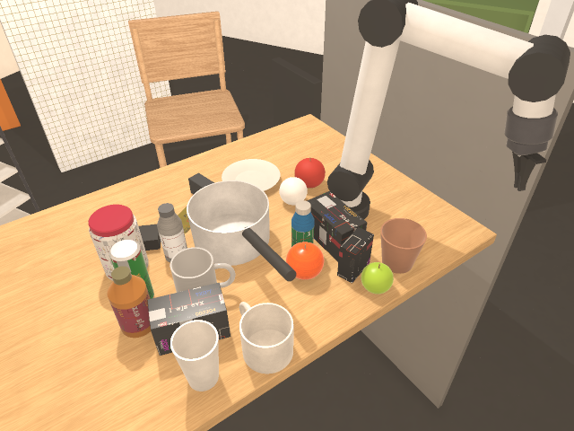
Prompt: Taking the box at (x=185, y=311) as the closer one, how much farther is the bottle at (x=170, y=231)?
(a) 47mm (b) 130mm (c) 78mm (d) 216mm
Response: b

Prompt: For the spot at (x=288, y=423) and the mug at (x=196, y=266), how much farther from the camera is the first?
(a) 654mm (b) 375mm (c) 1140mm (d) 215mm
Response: a

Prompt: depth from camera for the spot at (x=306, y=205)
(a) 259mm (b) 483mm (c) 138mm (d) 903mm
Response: d

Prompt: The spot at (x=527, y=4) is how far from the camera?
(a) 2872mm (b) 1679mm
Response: b

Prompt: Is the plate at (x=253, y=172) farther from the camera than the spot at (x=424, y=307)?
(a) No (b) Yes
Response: a

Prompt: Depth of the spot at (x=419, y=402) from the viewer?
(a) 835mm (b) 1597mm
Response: b

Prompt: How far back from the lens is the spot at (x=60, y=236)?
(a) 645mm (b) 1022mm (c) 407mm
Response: b

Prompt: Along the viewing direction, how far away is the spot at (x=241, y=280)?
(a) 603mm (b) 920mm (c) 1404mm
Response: b

